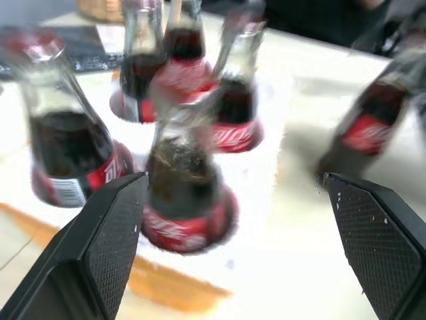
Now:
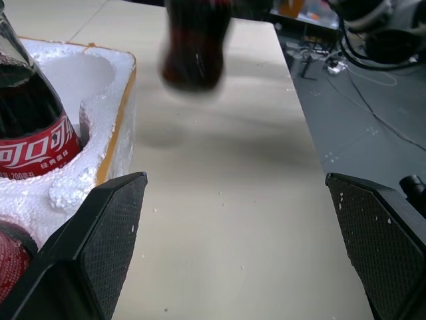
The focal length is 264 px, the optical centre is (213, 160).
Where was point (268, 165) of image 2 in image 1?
hidden
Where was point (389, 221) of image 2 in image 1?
on the gripper
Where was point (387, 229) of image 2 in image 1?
on the gripper
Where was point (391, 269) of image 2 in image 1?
on the gripper
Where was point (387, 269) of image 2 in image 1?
on the gripper
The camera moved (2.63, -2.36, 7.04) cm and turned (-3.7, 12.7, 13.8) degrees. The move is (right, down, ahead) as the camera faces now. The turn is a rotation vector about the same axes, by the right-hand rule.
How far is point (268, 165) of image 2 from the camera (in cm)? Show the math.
Match in image 1: hidden, so can't triangulate
Estimated depth ≈ 30.6 cm
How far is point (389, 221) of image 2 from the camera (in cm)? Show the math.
Match in image 1: it moves with the camera, so can't triangulate
Estimated depth ≈ 6.7 cm
